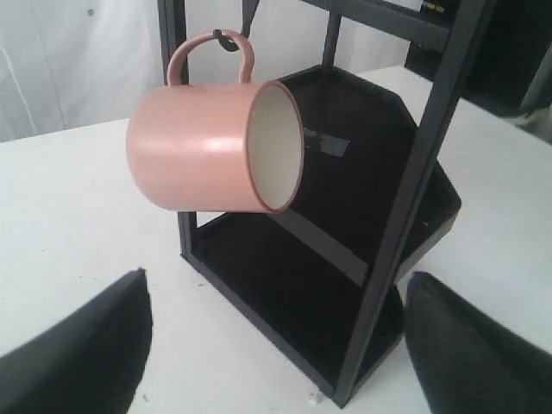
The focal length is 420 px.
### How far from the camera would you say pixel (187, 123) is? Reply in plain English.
Roughly 0.243 metres.

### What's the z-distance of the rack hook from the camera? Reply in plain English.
About 0.252 metres.

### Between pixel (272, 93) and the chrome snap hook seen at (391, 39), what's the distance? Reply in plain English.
There isn't a chrome snap hook in this view.

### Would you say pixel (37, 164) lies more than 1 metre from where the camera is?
No

